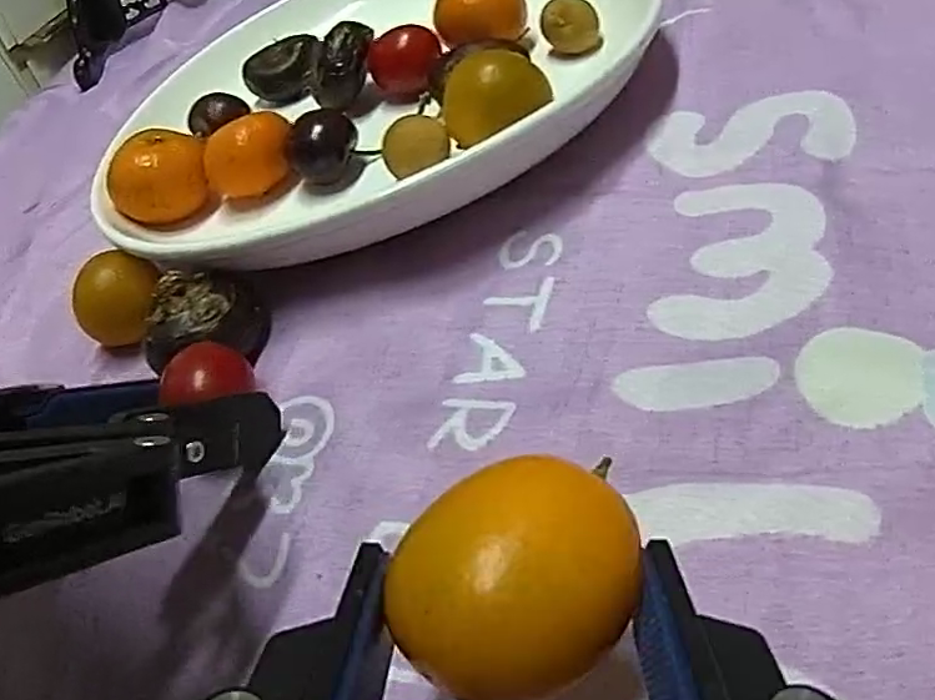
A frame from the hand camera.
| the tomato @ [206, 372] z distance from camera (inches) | 7.6 |
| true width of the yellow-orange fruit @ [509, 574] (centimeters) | 3.9 |
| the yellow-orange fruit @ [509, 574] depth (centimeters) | 9.9 |
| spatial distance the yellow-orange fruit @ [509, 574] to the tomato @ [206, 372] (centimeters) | 12.9 |
